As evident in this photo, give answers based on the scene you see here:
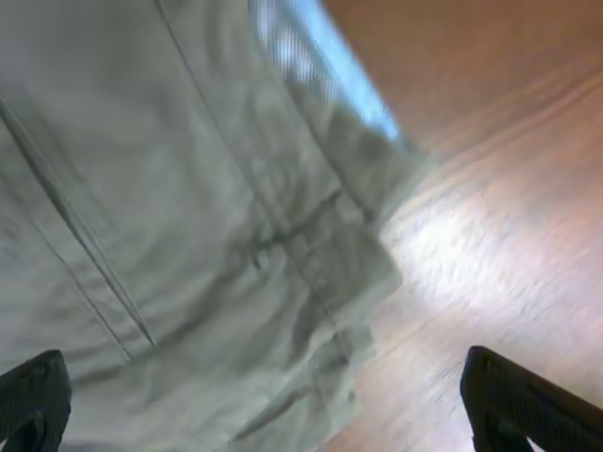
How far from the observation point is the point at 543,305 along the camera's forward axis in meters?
0.298

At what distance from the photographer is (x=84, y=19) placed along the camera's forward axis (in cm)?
17.0

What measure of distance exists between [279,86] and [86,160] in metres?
0.100

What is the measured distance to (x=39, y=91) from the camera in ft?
0.544

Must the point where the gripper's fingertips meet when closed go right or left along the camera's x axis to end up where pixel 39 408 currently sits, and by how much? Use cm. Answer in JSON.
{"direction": "left", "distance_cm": 4.5}

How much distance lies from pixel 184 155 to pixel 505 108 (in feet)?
0.668

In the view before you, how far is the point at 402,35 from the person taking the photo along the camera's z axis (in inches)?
9.18

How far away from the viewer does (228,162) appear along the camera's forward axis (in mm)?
201

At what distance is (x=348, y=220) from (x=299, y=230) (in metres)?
0.030

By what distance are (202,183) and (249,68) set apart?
6.2 cm

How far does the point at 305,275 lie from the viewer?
0.731 feet

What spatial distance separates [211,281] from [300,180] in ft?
0.231

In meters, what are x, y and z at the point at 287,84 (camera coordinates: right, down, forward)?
(-0.008, -0.072, 0.209)

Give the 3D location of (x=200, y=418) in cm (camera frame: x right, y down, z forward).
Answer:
(-5.2, 9.9, 20.4)

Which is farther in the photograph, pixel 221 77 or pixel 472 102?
pixel 472 102

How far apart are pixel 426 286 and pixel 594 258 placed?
15.1 cm

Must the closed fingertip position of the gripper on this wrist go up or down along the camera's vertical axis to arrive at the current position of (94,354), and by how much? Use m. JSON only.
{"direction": "down", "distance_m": 0.027}

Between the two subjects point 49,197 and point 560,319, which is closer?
point 49,197

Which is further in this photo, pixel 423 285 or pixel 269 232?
pixel 423 285

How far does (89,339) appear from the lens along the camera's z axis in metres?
0.183

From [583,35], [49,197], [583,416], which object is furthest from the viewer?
[583,35]

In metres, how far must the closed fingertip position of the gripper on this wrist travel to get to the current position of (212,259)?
0.114

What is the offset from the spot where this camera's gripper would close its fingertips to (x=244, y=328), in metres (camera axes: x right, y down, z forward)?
(-0.022, 0.019, 0.117)

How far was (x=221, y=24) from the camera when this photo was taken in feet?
0.635

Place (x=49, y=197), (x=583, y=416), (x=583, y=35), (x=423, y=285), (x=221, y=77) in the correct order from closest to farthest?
(x=583, y=416) → (x=49, y=197) → (x=221, y=77) → (x=423, y=285) → (x=583, y=35)

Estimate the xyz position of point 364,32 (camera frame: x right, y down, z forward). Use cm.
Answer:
(3.4, -10.5, 22.4)

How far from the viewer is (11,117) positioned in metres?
0.163
